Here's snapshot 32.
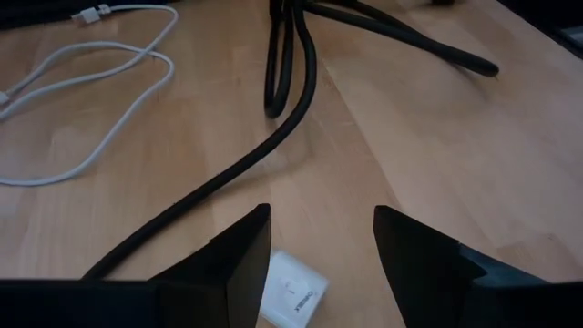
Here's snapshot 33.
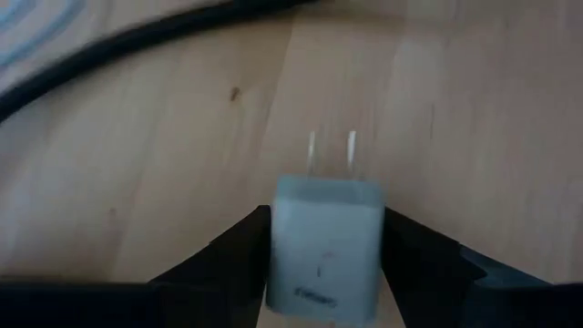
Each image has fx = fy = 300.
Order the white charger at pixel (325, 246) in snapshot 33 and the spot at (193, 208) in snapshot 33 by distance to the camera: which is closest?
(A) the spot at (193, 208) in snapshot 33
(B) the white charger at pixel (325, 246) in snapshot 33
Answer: B
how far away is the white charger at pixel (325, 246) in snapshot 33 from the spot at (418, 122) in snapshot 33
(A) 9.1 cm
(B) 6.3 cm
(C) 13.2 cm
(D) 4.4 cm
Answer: B
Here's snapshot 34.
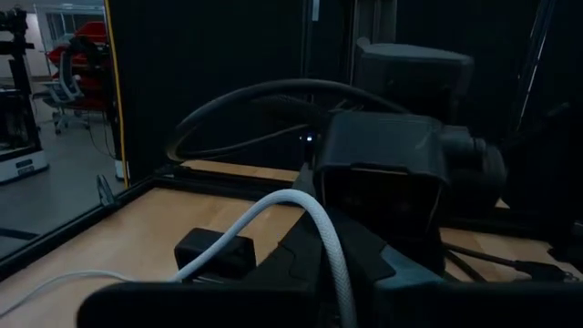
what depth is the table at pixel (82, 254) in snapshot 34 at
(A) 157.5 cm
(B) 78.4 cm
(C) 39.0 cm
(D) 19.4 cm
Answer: C
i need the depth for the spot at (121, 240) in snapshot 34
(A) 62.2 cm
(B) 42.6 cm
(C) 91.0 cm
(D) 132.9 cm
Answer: B
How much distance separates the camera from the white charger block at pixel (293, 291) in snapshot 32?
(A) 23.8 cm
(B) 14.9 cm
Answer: B
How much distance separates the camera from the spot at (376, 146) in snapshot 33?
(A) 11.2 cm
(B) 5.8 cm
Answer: A
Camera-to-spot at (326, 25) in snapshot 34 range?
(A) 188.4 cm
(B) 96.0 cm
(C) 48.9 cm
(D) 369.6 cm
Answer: B
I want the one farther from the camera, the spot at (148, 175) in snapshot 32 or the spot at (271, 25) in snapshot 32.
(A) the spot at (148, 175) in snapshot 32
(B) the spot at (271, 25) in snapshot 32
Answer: B
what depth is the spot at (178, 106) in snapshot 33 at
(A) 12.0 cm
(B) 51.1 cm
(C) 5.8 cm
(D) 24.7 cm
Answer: A
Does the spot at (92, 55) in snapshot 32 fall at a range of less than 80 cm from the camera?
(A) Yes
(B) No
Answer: A
